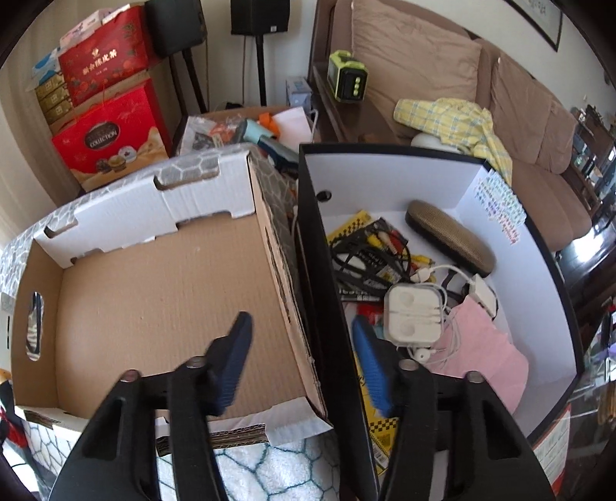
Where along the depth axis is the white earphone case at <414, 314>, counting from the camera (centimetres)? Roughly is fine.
approximately 21 centimetres

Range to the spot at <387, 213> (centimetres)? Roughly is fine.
approximately 29 centimetres

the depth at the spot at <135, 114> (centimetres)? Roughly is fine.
approximately 41 centimetres

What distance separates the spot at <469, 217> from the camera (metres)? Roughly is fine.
approximately 0.28 metres

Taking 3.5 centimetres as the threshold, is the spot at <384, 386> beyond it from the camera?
yes

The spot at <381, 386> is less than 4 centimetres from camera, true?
no

